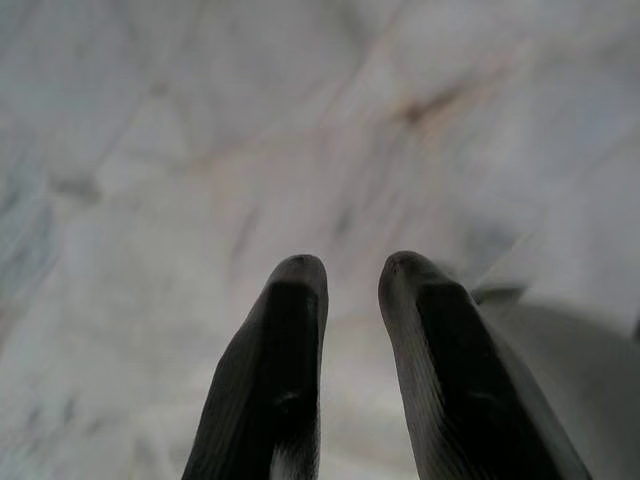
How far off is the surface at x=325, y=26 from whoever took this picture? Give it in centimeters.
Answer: 75 cm.
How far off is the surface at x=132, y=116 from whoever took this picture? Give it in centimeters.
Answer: 79 cm.
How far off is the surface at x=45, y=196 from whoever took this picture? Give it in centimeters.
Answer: 80 cm.
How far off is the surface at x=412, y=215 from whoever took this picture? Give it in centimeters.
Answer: 66 cm.
